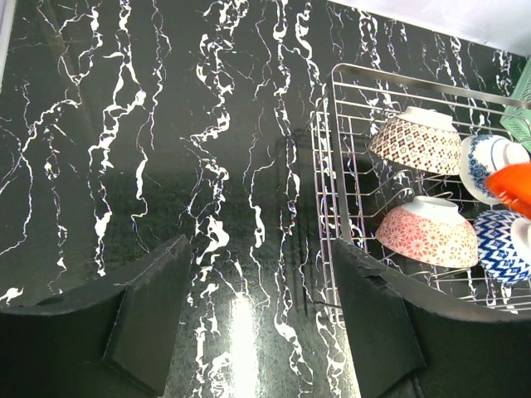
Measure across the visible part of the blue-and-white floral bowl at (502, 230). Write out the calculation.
Actual size ≈ 10.7 cm
Opposite edges: (502, 210), (502, 283)
Size in pixels = 283 - 210 = 73 px
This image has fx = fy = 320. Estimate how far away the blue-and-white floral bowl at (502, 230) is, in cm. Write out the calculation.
Distance = focal length × actual size / size in pixels = 320 × 10.7 / 73 = 46.9 cm
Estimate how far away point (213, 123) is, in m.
0.42
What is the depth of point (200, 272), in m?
0.37
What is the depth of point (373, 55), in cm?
55.7
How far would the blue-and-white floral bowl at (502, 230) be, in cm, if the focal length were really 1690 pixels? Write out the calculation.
Distance = focal length × actual size / size in pixels = 1690 × 10.7 / 73 = 247.7 cm
